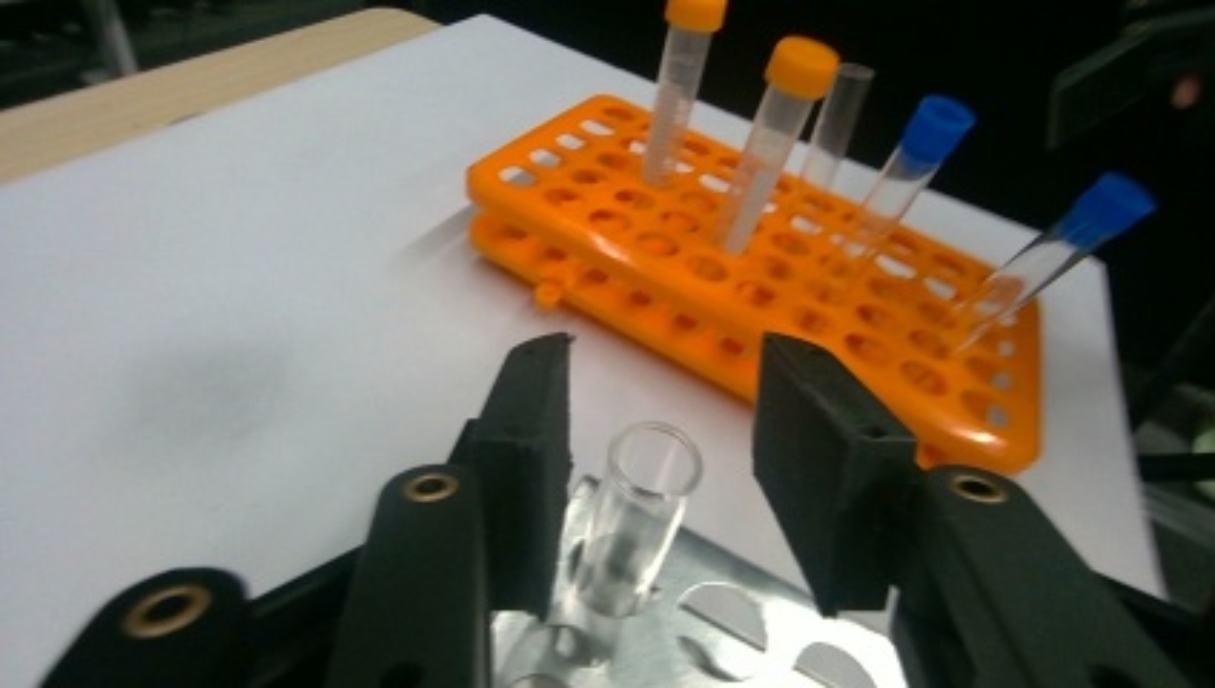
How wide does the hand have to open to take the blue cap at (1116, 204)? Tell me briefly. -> Probably around 15 millimetres.
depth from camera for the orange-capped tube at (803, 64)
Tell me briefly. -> The camera is 196 millimetres from the orange-capped tube at (803, 64).
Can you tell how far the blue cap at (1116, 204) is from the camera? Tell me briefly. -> It's about 180 millimetres away.
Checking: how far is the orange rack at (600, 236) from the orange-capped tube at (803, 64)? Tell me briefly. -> It's about 94 millimetres.
